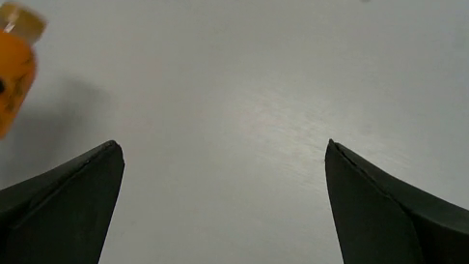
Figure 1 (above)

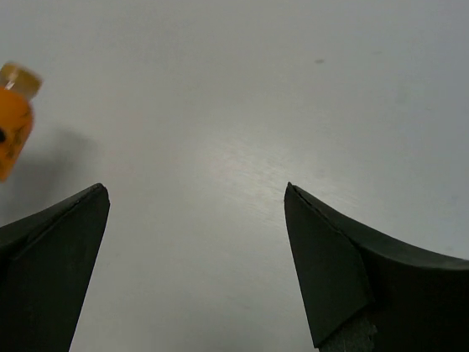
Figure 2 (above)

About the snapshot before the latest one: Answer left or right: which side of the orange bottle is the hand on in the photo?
Right.

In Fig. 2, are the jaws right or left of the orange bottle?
Right.

